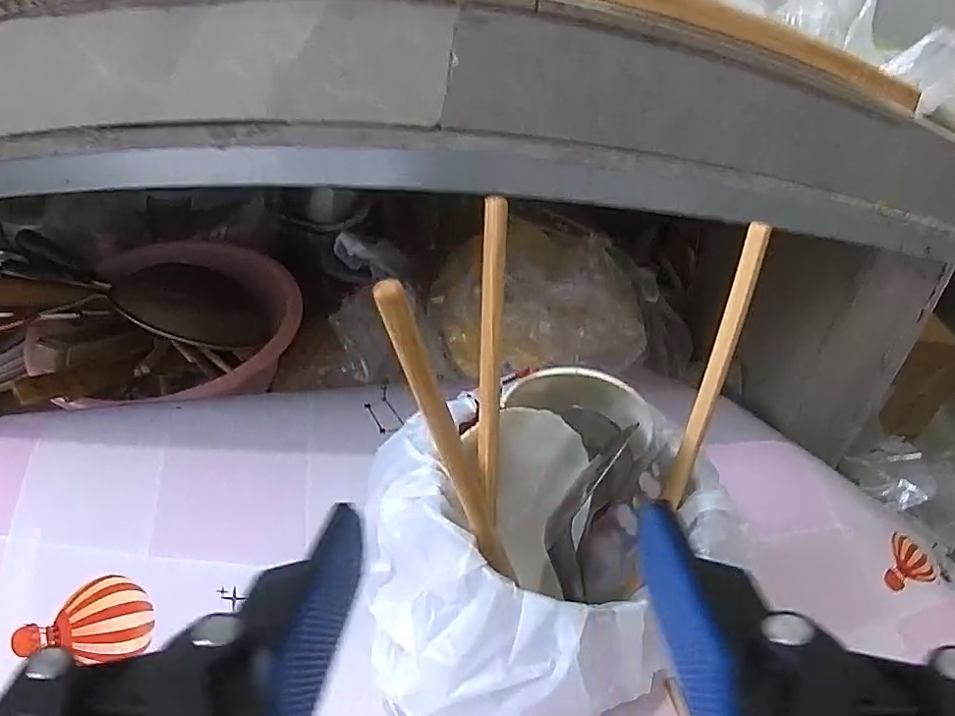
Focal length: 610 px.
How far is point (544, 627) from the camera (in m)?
0.161
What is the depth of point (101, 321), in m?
0.462
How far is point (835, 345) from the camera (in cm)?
48.7
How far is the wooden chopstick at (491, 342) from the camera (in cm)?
19.5
